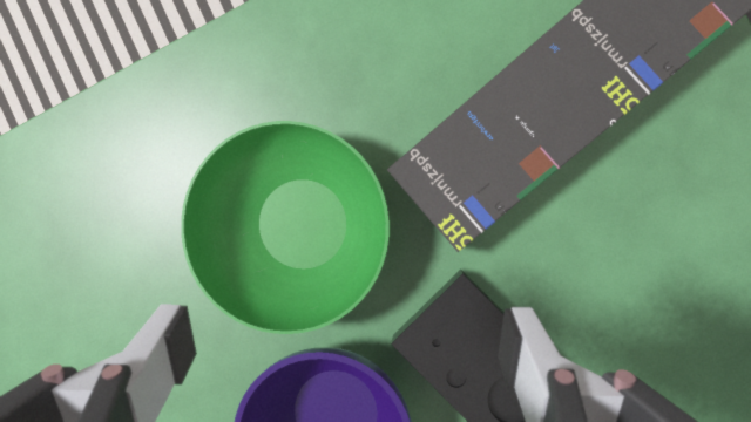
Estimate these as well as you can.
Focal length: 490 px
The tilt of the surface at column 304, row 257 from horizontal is 0 degrees.
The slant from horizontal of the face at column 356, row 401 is 0 degrees.
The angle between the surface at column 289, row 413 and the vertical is 50 degrees.
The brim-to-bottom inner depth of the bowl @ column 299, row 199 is 50 millimetres.
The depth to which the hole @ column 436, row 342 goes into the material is 4 millimetres.
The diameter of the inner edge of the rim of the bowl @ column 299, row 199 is 135 millimetres.
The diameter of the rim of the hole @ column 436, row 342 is 6 millimetres.
